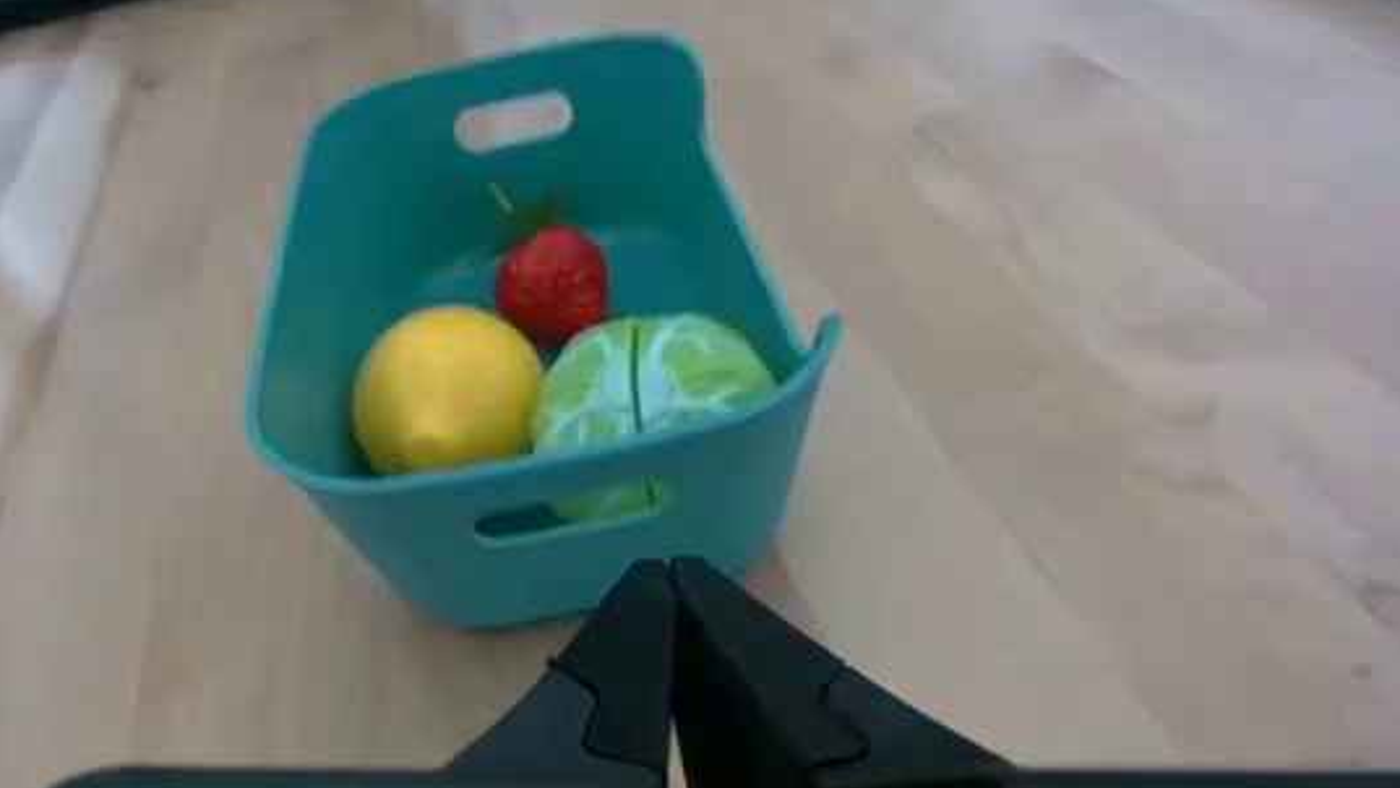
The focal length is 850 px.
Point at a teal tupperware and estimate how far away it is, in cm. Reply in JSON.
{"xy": [389, 249], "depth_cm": 25.1}
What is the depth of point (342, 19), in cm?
45.0
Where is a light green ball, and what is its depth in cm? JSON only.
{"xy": [650, 374], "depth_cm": 16.2}
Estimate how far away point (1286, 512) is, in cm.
17.0
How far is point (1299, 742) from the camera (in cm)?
14.0
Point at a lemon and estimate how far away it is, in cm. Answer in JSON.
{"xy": [449, 382], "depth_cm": 17.3}
